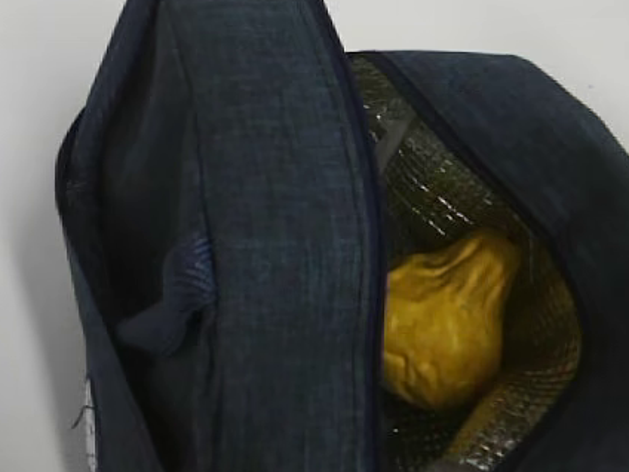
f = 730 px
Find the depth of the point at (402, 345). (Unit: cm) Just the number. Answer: 32.9
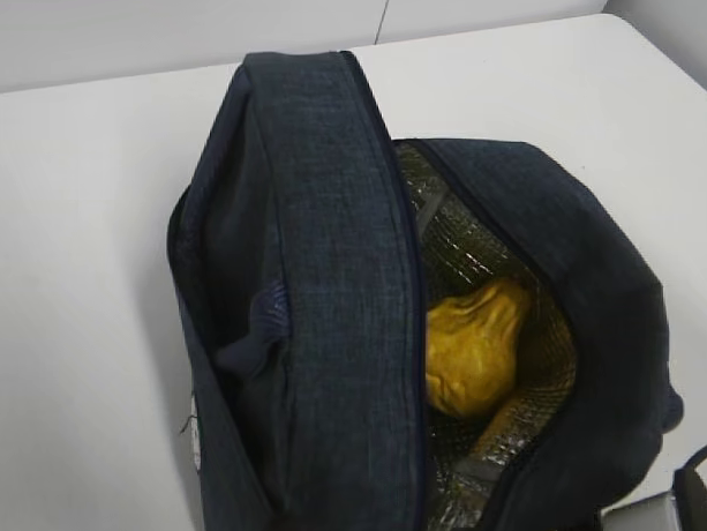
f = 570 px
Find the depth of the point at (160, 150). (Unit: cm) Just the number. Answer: 43.6
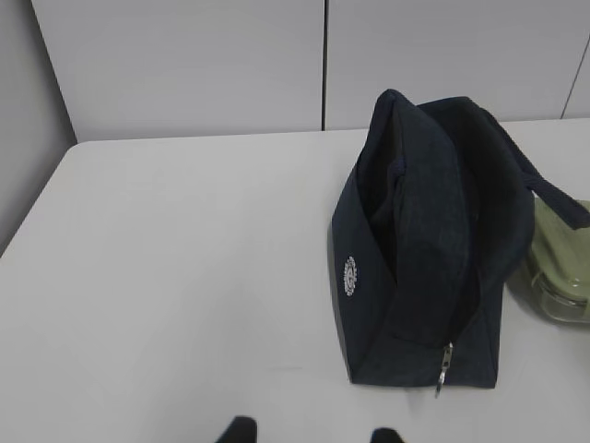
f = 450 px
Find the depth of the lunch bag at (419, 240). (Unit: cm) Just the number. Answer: 29.1
